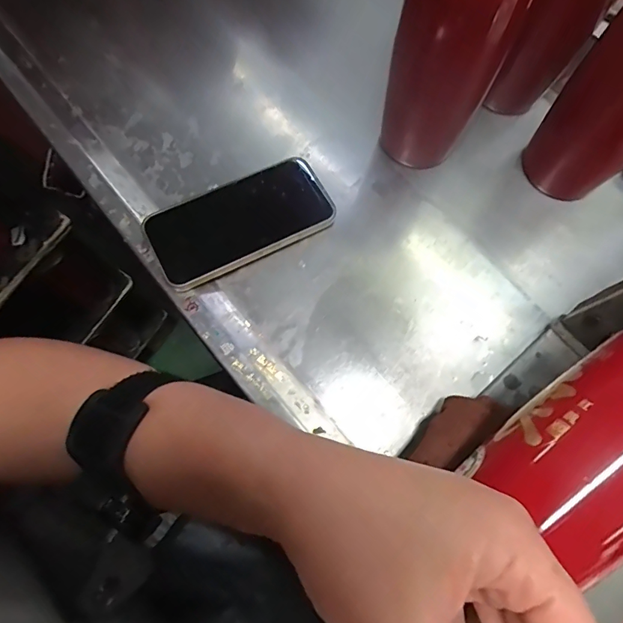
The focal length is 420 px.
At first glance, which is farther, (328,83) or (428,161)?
(328,83)

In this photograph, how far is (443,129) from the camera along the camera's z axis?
36.8 cm

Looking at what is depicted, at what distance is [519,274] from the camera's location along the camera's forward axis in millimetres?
375

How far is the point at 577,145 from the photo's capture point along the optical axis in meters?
0.357

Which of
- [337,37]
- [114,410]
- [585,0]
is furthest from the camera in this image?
[337,37]

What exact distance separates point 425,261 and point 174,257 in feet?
0.706

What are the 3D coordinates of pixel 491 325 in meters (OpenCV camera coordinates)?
(0.150, 0.011, 0.356)

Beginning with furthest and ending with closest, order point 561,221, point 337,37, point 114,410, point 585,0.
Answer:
point 337,37, point 561,221, point 585,0, point 114,410

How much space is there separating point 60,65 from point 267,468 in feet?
1.521

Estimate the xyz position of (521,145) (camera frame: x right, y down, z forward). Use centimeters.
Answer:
(20.5, -16.2, 41.3)

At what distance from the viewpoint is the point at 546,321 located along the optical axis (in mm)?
358

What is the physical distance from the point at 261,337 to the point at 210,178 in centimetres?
15.7

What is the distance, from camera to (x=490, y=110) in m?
0.425

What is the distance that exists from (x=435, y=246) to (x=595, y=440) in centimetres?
20.0

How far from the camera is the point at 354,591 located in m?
0.130

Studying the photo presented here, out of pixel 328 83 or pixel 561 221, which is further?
pixel 328 83

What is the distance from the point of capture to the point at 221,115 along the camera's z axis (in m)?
0.411

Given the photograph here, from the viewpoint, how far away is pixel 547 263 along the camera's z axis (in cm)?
38.3

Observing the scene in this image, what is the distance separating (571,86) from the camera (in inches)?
13.04

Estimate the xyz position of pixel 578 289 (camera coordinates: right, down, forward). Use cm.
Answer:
(23.4, -1.9, 37.3)

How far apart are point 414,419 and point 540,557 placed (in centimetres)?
19.8

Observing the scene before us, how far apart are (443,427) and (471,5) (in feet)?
0.913

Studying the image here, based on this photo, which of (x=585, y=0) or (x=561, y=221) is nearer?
(x=585, y=0)
